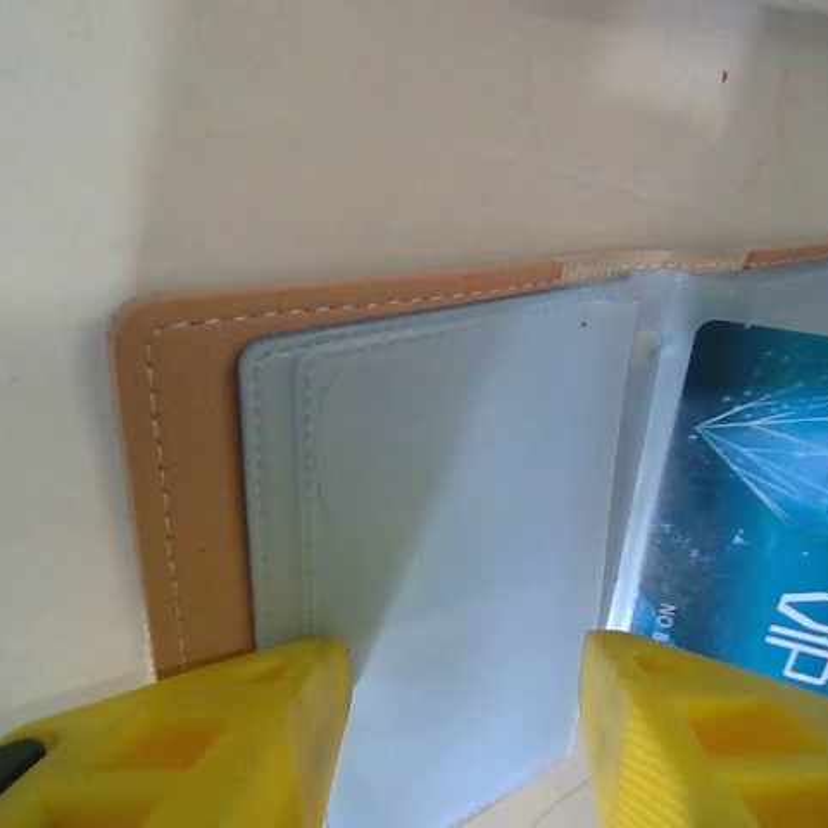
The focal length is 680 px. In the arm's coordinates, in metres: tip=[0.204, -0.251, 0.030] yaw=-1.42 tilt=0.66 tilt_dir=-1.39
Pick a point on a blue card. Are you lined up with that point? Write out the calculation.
Blue card: at (802, 518)
Going straight down, the gripper lands at: (413, 629)
Offset right in the picture ≈ 0.057 m
Offset up in the picture ≈ 0.010 m
Picture right, in the arm's axes = (cos(yaw), sin(yaw)) = (cos(-1.42), sin(-1.42)) = (0.150, -0.989)
Picture up, in the arm's axes = (-sin(yaw), cos(yaw)) = (0.989, 0.150)
Move = offset right · picture right + offset up · picture up = 0.057 · (0.150, -0.989) + 0.010 · (0.989, 0.150) = (0.018, -0.055) m
New position = tip + move = (0.204, -0.251) + (0.018, -0.055) = (0.222, -0.306) m
Length of the move = √(0.018² + (-0.055)²) = 0.058 m
Lined up (within 0.02 m)? 0.058 ≥ 0.02, so no
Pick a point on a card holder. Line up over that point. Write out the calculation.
Card holder: at (181, 482)
Going straight down, the gripper lands at: (413, 629)
Offset right in the picture ≈ -0.027 m
Offset up in the picture ≈ 0.034 m
Picture right, in the arm's axes = (cos(yaw), sin(yaw)) = (cos(-1.42), sin(-1.42)) = (0.150, -0.989)
Picture up, in the arm's axes = (-sin(yaw), cos(yaw)) = (0.989, 0.150)
Move = offset right · picture right + offset up · picture up = -0.027 · (0.150, -0.989) + 0.034 · (0.989, 0.150) = (0.030, 0.032) m
New position = tip + move = (0.204, -0.251) + (0.030, 0.032) = (0.234, -0.219) m
Length of the move = √(0.030² + 0.032²) = 0.044 m
Already lined up (within 0.02 m)? 0.044 ≥ 0.02, so no
